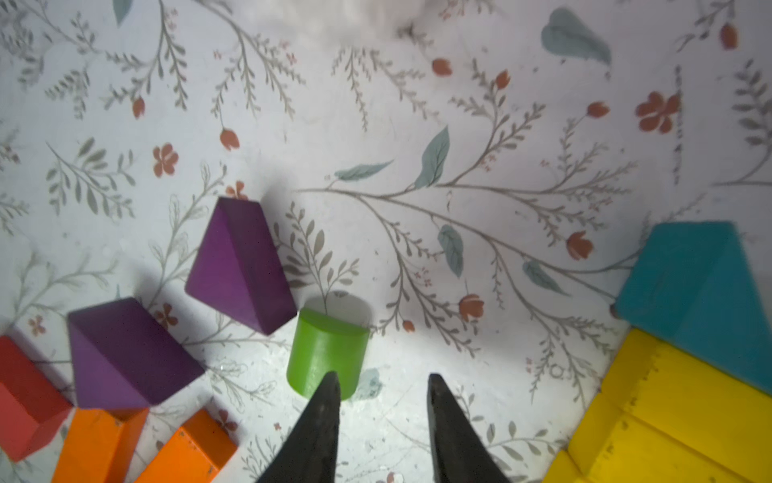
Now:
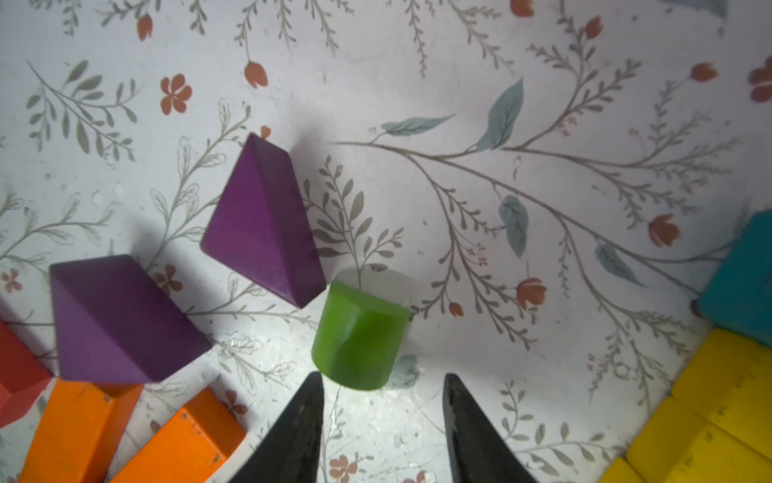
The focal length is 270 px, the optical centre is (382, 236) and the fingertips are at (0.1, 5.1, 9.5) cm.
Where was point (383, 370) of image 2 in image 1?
[350, 384]
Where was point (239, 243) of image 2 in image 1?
[215, 285]
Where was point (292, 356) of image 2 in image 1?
[272, 375]
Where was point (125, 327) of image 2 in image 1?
[130, 360]
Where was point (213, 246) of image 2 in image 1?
[195, 289]
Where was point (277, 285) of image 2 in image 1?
[247, 318]
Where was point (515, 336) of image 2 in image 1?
[461, 346]
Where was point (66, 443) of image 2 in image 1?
[85, 465]
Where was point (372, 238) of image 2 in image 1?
[334, 269]
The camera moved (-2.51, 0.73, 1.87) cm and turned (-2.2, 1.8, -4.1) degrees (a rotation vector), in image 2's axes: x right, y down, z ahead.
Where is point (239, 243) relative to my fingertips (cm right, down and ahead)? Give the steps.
Same point in image 1: (215, 285)
Lens distortion: small
Without the rotation = (215, 285) rotated by (2.2, -1.8, 4.1) degrees = (201, 263)
Disparity in x = 201 - 239 = -38 px
Pixels from centre = 201 - 382 = -181 px
Depth = (focal length * move right - pixels from centre * move ahead) / disparity = (270 * (-2.51) - (-181) * 1.87) / (-38) = (-677.7 - (-338.47)) / (-38) = -339.23 / (-38) = 8.9 cm
Right of the camera = (x - centre x) * depth / focal length = (239 - 382) * 8.9 / 270 = -4.7 cm
Down from the camera = (y - centre y) * depth / focal length = (243 - 236) * 8.9 / 270 = 0.2 cm
From the fingertips = (right, down, depth) - fingertips = (-4.7, 0.2, 8.9) - (0.1, 5.1, 9.5) = (-4.8, -4.9, -0.6) cm
Between the fingers? no
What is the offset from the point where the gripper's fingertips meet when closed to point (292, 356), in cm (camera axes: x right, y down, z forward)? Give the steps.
Same point in image 1: (272, 375)
Lens distortion: small
Without the rotation = (272, 375) rotated by (2.2, -1.8, 4.1) degrees = (255, 356)
Disparity in x = 255 - 292 = -37 px
Pixels from centre = 255 - 382 = -127 px
Depth = (focal length * move right - pixels from centre * move ahead) / disparity = (270 * (-2.51) - (-127) * 1.87) / (-37) = (-677.7 - (-237.49)) / (-37) = -440.21 / (-37) = 11.9 cm
Right of the camera ≈ -4.0 cm
Down from the camera ≈ 4.9 cm
From the fingertips = (right, down, depth) - fingertips = (-4.0, 4.9, 11.9) - (0.1, 5.1, 9.5) = (-4.1, -0.2, 2.4) cm
Between the fingers? no
